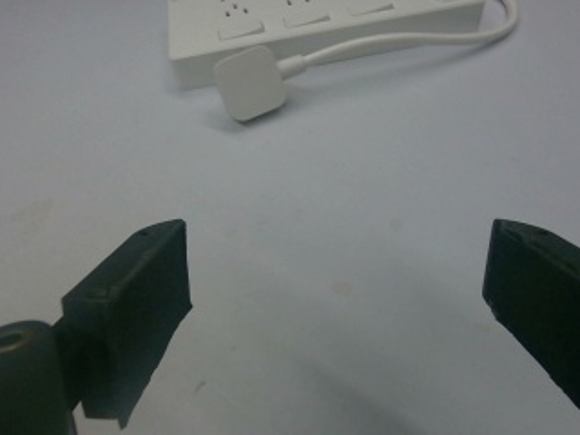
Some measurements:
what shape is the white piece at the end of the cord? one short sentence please it's roughly square with rounded corners.
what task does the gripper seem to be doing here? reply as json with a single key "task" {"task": "probably getting ready to pick up or handle the plug or power strip on the table"}
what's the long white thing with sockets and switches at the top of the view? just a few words a power strip
Which sits in front relative to the camera, the strip located at x=316, y=28 or pixel x=454, y=187? pixel x=454, y=187
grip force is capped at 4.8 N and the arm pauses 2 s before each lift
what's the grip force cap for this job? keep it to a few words 4.8 N
